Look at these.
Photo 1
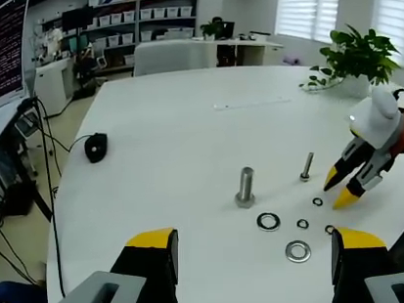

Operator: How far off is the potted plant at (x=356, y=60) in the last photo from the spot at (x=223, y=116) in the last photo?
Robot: 27.9in
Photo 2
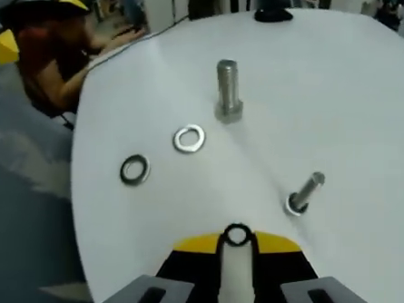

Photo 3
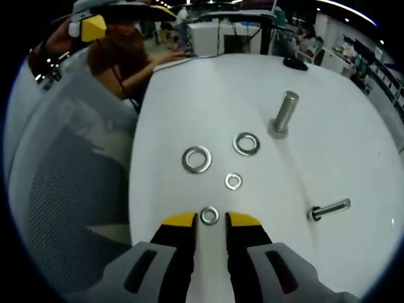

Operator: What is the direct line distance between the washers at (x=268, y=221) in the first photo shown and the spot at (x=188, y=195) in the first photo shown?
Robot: 5.5in
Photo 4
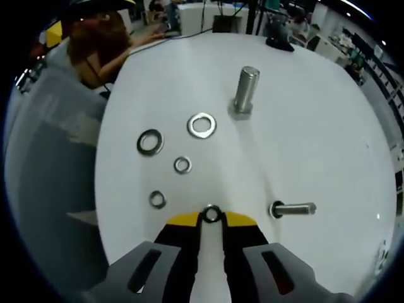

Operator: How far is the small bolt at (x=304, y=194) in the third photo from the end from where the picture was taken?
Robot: 4.5in
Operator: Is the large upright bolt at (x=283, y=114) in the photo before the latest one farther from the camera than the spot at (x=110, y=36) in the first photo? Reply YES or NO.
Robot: NO
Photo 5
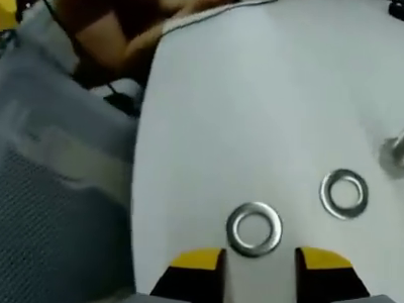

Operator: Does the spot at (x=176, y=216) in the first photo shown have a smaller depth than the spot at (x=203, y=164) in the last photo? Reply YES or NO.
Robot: NO
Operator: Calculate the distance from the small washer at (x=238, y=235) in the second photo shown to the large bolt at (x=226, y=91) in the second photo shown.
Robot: 5.2in
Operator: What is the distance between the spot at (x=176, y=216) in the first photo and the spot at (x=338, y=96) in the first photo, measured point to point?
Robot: 35.4in
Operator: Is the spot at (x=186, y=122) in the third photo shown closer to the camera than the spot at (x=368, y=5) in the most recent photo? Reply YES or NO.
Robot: YES
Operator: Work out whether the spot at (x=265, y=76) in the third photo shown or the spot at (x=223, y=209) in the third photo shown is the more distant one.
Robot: the spot at (x=265, y=76) in the third photo shown
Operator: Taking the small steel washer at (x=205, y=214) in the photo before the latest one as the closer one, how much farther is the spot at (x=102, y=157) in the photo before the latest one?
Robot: 1.0in
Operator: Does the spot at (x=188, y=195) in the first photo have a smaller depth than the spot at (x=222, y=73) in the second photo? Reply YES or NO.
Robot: NO
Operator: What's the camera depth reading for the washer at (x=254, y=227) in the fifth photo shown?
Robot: 5.1in
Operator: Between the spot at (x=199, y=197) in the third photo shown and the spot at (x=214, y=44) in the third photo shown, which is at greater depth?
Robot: the spot at (x=214, y=44) in the third photo shown
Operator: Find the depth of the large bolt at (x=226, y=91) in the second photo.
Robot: 7.1in
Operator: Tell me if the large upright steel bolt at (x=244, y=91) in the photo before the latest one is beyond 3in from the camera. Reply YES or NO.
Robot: YES
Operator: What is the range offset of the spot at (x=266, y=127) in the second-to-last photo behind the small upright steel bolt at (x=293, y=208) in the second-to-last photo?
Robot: 2.9in
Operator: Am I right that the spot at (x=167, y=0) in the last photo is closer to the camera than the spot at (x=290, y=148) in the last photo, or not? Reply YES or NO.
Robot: NO
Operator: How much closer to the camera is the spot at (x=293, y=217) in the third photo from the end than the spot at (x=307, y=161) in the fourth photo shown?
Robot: 1.1in
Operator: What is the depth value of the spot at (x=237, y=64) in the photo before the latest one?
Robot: 8.6in
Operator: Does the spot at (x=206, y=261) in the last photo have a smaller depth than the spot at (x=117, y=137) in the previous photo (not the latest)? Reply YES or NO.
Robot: YES
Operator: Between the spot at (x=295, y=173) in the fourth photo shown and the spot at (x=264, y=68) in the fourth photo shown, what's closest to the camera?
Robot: the spot at (x=295, y=173) in the fourth photo shown
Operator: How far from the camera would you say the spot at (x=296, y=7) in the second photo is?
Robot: 54.0in
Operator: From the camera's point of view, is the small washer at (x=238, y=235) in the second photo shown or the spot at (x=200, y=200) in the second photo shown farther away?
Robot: the spot at (x=200, y=200) in the second photo shown
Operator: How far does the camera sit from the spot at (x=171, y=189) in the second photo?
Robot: 7.0in
